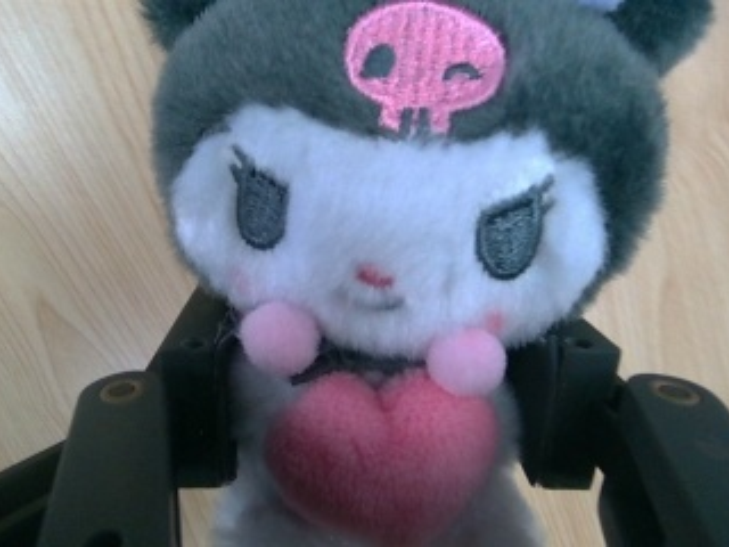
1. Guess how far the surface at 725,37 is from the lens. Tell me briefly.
Somewhere near 19.1 cm.
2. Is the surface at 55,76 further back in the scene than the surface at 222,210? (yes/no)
Yes.
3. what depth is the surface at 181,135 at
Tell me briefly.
Depth: 6.5 cm.
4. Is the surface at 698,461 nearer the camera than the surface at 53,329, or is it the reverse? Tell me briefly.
The surface at 698,461, it seems.
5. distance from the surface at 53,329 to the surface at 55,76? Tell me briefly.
It comes to 9.4 cm.
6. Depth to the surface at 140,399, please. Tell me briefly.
The depth is 6.5 cm.
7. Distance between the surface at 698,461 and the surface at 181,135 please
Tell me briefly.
7.4 cm
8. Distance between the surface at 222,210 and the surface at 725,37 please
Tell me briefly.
About 20.9 cm apart.
